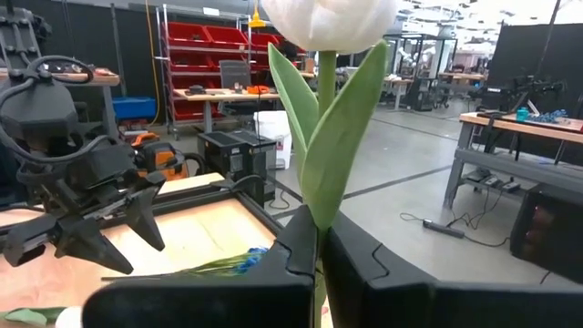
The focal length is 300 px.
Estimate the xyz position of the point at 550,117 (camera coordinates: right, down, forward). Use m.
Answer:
(1.913, -0.360, 2.160)

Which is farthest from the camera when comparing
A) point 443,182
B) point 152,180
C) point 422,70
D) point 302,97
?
point 422,70

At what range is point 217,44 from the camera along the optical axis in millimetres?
4073

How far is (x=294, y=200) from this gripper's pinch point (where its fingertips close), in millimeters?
2544

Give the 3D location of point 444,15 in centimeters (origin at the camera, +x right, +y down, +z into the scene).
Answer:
(289.3, -284.8, 554.5)

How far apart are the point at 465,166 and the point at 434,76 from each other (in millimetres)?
3848

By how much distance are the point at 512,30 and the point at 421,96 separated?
2.921 meters

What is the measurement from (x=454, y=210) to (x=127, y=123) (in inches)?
150.62

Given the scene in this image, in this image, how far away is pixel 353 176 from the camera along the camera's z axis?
3.234 meters

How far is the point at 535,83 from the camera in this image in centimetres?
231.0

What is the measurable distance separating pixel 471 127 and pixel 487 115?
0.182 meters

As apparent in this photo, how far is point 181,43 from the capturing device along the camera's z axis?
3.823 metres

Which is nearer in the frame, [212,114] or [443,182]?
[443,182]

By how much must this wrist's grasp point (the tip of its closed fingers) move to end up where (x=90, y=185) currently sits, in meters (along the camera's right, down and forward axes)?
(-0.237, 0.004, 0.217)

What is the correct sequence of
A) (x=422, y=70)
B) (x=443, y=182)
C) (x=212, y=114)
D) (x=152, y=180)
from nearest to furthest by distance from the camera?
(x=152, y=180), (x=443, y=182), (x=212, y=114), (x=422, y=70)

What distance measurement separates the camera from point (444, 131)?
17.236 feet

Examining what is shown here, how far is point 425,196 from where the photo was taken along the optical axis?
9.376ft

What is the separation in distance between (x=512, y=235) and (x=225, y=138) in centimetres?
233.1

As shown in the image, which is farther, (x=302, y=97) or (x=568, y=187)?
(x=568, y=187)

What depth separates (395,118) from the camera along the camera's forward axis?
591.0 cm

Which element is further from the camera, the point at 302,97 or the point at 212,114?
the point at 212,114

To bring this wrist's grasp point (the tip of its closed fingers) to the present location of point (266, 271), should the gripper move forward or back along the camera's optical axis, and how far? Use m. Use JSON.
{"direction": "back", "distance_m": 0.050}

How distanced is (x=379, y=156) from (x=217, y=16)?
10.276ft

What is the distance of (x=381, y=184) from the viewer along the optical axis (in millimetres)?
3059

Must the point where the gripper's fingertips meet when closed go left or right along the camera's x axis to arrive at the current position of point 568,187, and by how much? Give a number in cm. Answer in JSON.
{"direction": "right", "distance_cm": 184.2}

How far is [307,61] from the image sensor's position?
4.324 meters

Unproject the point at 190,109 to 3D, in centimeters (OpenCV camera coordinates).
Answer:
(-133.3, -72.6, 382.2)
